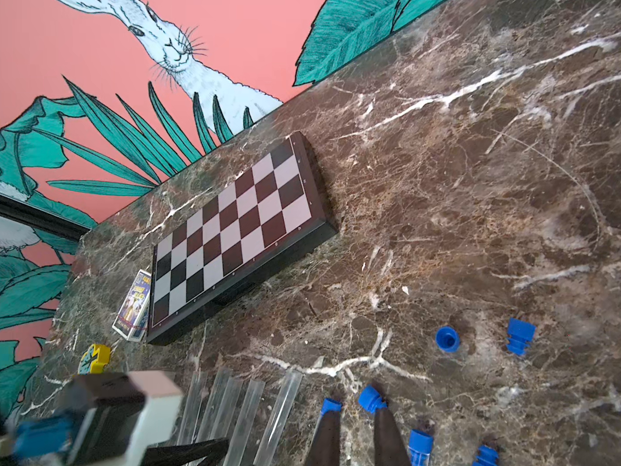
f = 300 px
1. How far is point [271, 407] from me, looking through this camera, in millimetres? Just the number.
288
2. Tell me the distance from the camera to point [3, 38]. Report lengths in millimetres. Just the number.
474
3. Looking at this photo, what's the depth of point [109, 368], in millimetres? Just the number.
487
